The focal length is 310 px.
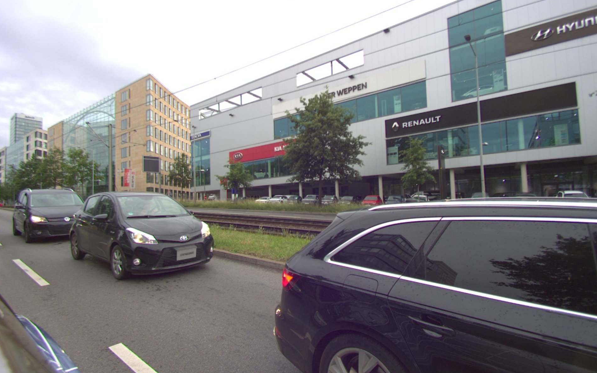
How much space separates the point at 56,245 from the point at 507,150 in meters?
33.6

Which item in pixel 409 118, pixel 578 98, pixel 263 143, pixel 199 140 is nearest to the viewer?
pixel 578 98

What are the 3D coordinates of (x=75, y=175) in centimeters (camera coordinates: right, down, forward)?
(-4564, -223, 6393)

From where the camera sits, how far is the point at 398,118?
35453 mm

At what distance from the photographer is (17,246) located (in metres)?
9.01

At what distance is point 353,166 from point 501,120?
14297 mm

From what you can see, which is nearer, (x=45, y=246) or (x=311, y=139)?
(x=45, y=246)

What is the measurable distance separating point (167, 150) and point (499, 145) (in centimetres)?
7210

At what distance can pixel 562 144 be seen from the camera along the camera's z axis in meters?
26.9

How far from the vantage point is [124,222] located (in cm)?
550

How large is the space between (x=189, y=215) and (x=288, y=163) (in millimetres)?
23834

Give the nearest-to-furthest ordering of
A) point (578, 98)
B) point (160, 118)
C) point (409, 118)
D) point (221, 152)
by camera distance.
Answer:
point (578, 98), point (409, 118), point (221, 152), point (160, 118)

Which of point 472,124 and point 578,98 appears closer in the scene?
point 578,98

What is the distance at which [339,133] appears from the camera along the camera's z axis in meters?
27.3

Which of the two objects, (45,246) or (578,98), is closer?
(45,246)

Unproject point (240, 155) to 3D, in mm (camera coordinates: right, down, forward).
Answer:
(-9485, -5038, 51644)

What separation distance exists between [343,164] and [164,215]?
23.6m

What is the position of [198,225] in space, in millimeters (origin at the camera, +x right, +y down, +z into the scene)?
(-1964, 742, 6153)

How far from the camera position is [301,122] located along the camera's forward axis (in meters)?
30.1

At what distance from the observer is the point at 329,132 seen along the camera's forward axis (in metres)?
32.5

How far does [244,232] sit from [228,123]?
45.4 metres

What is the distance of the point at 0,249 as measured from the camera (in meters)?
8.50

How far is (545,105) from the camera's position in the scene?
27.5 meters
